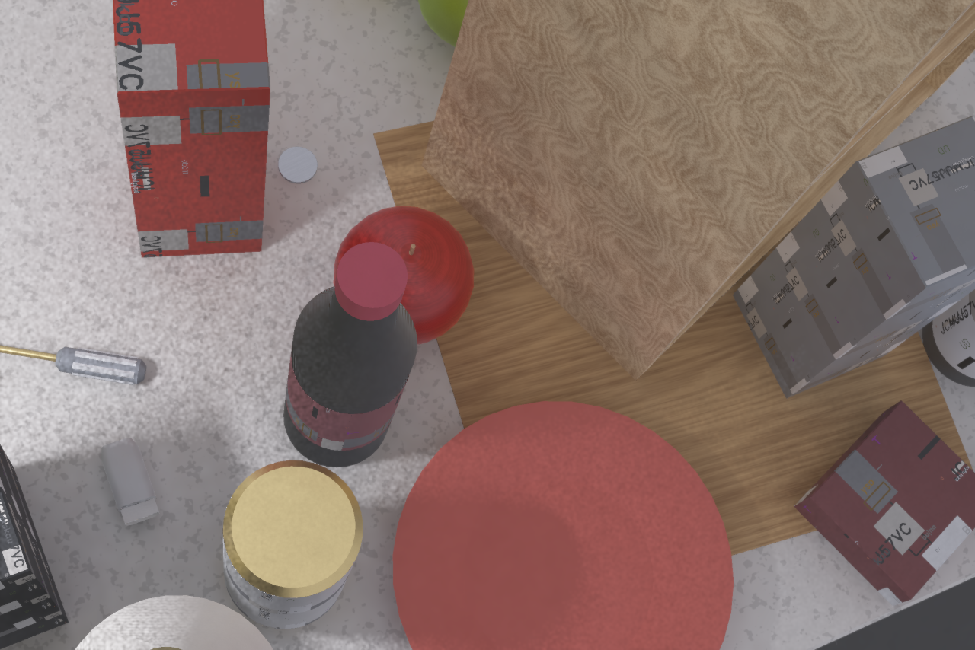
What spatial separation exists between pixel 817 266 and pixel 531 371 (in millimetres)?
178

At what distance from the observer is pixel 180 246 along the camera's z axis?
86.7 centimetres

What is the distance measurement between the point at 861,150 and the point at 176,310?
17.12 inches

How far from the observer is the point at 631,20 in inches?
25.52

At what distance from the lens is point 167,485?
839 mm

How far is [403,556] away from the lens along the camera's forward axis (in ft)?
2.707

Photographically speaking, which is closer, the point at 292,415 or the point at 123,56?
the point at 123,56

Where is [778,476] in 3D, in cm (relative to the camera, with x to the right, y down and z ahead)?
(17.0, 8.9, 89.6)

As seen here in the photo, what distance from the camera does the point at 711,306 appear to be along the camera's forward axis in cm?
91.2

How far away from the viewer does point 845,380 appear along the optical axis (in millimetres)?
922

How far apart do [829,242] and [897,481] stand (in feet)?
0.543

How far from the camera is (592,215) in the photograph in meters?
0.798

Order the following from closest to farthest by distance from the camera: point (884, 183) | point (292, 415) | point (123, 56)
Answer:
point (123, 56)
point (884, 183)
point (292, 415)

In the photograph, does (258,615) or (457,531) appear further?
(457,531)

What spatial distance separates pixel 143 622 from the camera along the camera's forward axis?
56.8 centimetres

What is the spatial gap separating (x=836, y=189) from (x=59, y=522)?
446mm

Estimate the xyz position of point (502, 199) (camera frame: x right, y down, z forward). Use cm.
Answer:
(0.8, -7.1, 86.9)
